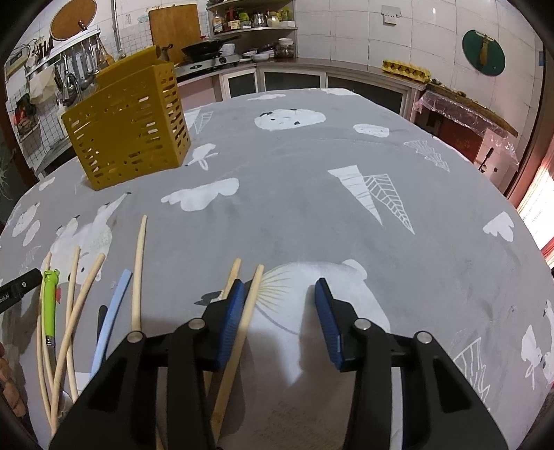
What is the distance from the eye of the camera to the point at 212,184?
0.202 meters

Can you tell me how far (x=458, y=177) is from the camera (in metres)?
0.191

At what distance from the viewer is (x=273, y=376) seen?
91 mm

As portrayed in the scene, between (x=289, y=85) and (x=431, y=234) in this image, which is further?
(x=289, y=85)

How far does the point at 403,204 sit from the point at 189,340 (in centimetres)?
18.8

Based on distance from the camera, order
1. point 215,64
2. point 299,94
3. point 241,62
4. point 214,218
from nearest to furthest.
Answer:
1. point 214,218
2. point 299,94
3. point 215,64
4. point 241,62

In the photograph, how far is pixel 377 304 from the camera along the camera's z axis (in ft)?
0.373

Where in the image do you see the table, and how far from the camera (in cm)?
(312,193), 18.3 cm

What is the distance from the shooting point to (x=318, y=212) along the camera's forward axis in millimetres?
168

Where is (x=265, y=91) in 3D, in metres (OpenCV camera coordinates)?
(-0.083, -0.970, 1.339)

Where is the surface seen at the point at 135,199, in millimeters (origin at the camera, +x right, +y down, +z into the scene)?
(-155, -28, 198)

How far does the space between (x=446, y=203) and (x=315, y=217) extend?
140 millimetres

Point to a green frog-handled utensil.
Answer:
(50,298)

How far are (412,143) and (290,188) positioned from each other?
0.209 meters

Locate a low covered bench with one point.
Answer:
[462, 114]

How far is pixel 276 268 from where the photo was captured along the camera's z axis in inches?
5.38

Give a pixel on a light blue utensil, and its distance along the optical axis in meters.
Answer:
[111, 316], 0.109 meters

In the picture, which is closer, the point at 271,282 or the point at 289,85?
the point at 271,282

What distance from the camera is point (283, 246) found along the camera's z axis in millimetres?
148

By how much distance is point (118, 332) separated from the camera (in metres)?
0.104

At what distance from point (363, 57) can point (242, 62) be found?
3.009 ft
